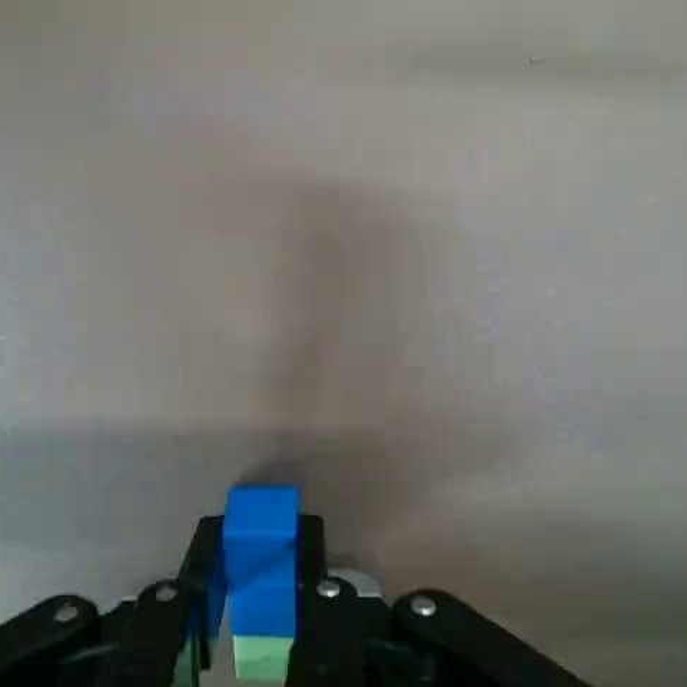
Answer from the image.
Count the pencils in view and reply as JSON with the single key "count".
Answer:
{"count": 0}
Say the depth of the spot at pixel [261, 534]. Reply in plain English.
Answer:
13.7 cm from the camera.
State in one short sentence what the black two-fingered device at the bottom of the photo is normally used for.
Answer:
It is used for gripping and holding objects so a robot can move them.
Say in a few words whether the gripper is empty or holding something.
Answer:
Holding something
